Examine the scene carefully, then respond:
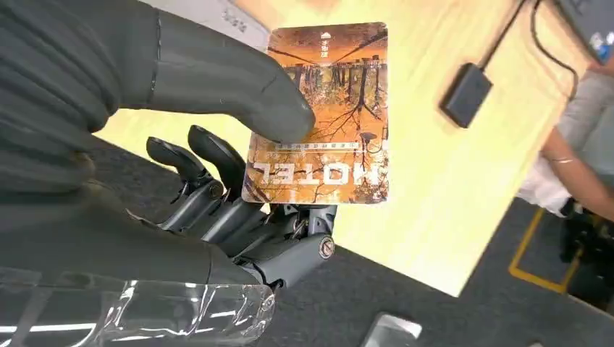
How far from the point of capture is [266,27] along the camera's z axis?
316 mm

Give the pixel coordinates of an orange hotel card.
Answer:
(321,116)

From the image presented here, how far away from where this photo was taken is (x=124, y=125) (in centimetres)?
27.3

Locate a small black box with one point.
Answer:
(467, 94)

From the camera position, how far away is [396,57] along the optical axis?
1.236 feet
